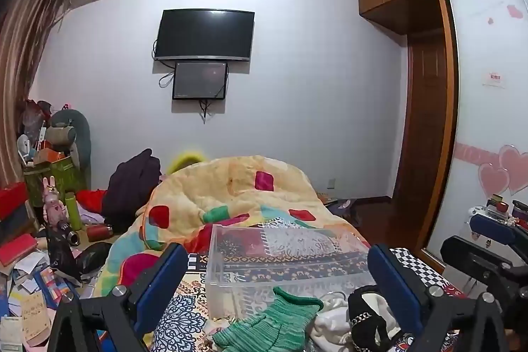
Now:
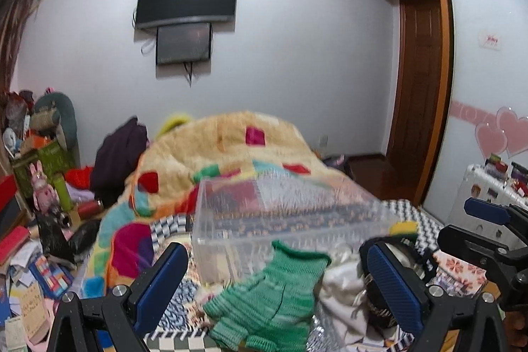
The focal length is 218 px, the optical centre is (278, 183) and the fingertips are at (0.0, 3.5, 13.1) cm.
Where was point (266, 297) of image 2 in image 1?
[265, 332]
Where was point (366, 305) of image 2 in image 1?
[351, 344]
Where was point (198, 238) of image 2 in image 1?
[209, 280]
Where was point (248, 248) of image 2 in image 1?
[252, 290]
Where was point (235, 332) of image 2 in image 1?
out of view
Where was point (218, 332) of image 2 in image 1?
out of view
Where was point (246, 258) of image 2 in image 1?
[250, 299]
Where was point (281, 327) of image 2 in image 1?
out of view
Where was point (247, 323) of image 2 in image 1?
out of view
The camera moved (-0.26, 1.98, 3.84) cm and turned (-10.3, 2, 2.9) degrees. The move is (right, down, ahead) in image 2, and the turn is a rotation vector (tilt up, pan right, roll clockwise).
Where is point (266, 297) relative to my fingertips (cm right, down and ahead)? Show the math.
Same point in image 1: (265, 332)
Lens distortion: too large to triangulate
Depth ≈ 14.6 cm
Right of the camera ≈ -0.9 cm
Down from the camera ≈ 8.5 cm
Offset = (right, down, depth) − fingertips = (-0.9, 8.5, 14.6) − (0.0, 3.5, 13.1) = (-0.9, 5.0, 1.5) cm
Would the fingertips close on that exact spot? no
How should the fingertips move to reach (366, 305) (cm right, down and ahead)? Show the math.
Same point in image 1: (351, 344)
Lens distortion: too large to triangulate
Depth ≈ 17.2 cm
Right of the camera ≈ 8.5 cm
Down from the camera ≈ 11.8 cm
Offset = (right, down, depth) − fingertips = (8.5, 11.8, 17.2) − (0.0, 3.5, 13.1) = (8.5, 8.3, 4.1) cm
Would the fingertips close on that exact spot? no
